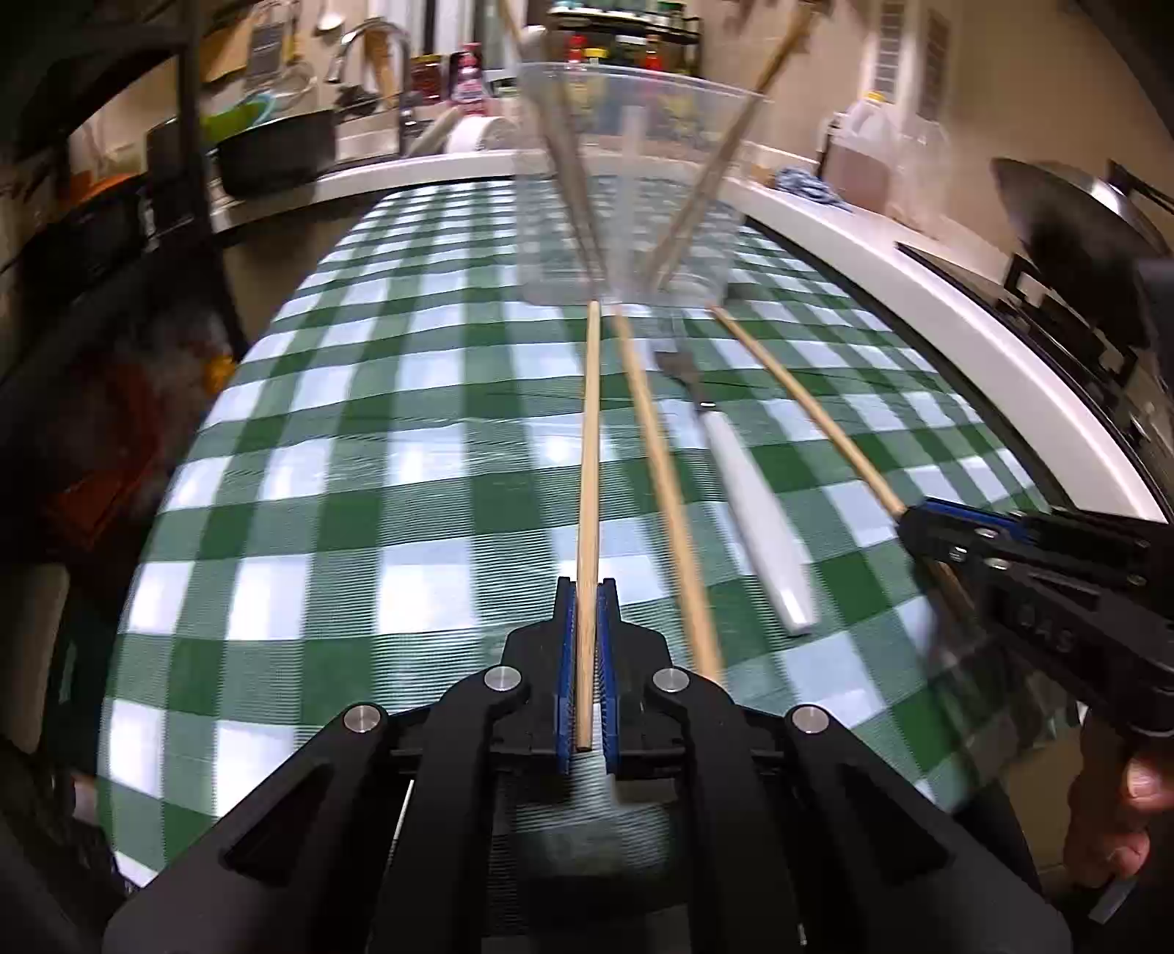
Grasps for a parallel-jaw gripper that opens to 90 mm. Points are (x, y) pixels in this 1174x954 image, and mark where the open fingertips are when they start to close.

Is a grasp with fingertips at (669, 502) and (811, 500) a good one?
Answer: Yes

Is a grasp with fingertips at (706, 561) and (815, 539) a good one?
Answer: Yes

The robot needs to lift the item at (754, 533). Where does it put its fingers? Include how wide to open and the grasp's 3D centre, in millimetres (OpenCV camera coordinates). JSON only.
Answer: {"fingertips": [[690, 482], [776, 478]], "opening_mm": 38, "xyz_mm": [56, 1, 166]}

